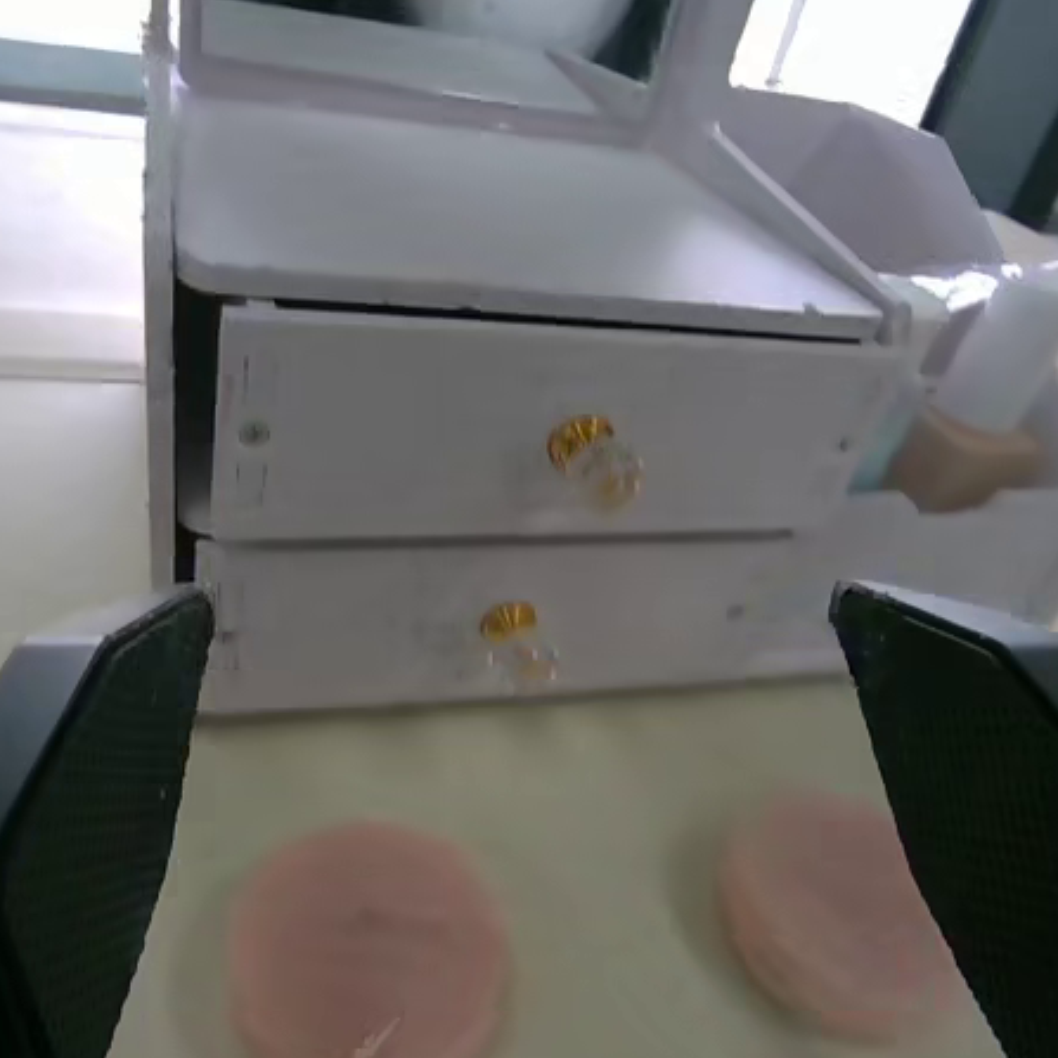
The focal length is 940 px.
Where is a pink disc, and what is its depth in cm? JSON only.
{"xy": [372, 966], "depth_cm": 18.1}
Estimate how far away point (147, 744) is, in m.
0.081
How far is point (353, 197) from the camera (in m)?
0.199
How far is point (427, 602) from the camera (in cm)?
21.8
